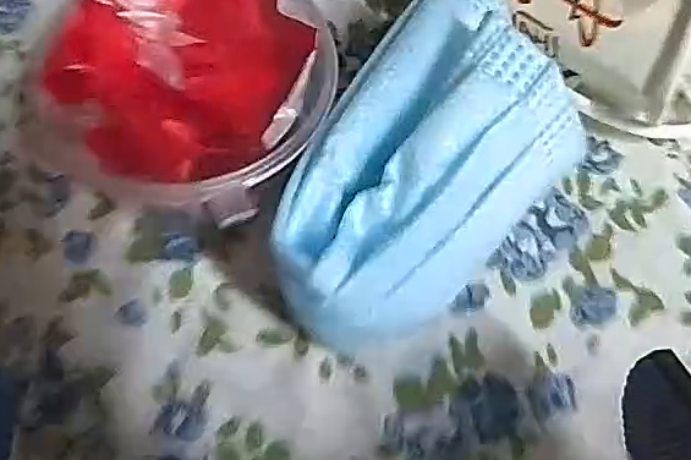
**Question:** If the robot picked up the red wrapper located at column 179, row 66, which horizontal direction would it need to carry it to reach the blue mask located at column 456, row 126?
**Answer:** right

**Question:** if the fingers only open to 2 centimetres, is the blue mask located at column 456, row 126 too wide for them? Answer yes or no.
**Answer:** yes

